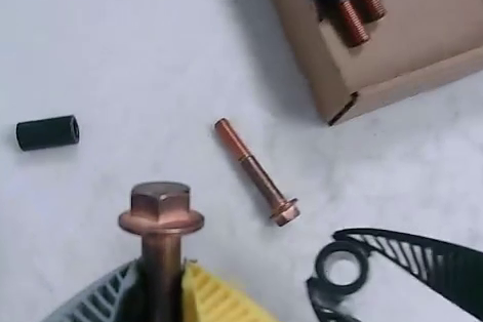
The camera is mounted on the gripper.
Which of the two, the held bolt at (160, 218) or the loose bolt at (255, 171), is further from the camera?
loose bolt
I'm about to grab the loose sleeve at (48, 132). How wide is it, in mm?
17
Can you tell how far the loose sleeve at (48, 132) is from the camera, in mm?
267
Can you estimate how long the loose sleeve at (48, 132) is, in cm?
3.5
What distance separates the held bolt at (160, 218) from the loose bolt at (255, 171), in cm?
16.6
